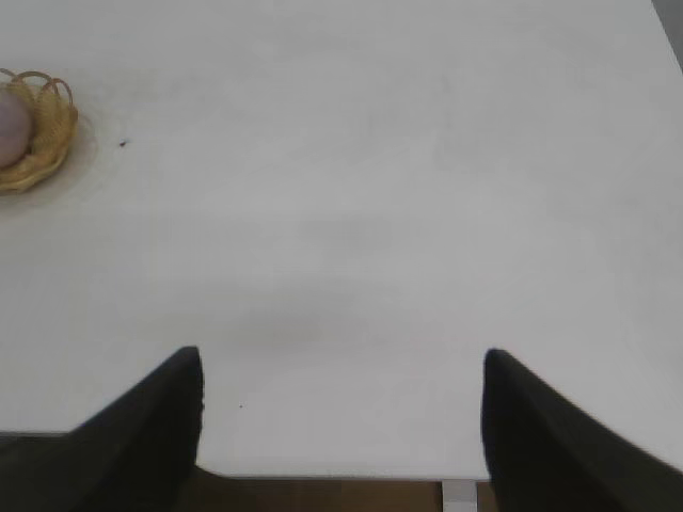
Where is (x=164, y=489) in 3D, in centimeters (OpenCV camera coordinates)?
(-3.2, 4.4, 10.0)

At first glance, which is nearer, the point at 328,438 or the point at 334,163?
the point at 328,438

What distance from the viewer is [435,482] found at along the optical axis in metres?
0.303

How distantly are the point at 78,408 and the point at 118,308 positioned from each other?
6.5 centimetres

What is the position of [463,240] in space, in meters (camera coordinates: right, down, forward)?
(0.083, -0.003, 0.384)

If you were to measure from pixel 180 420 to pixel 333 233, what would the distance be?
0.934 feet

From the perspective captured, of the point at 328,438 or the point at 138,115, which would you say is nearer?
the point at 328,438

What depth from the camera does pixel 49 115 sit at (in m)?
0.410

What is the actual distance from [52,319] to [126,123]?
0.167 meters

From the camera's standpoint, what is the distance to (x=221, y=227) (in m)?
0.389

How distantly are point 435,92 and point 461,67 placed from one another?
0.036 meters

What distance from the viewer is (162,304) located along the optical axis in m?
0.359

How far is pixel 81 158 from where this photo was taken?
42.0cm

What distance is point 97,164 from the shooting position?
0.417 m

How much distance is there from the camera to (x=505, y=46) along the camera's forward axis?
0.475 meters

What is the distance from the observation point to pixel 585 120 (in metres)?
0.438

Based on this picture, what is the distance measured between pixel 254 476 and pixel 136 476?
0.236 meters

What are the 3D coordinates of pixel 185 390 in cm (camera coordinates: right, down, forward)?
(-3.1, 2.9, 10.8)

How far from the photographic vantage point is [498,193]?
0.404 m

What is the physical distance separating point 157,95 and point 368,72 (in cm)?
17.6
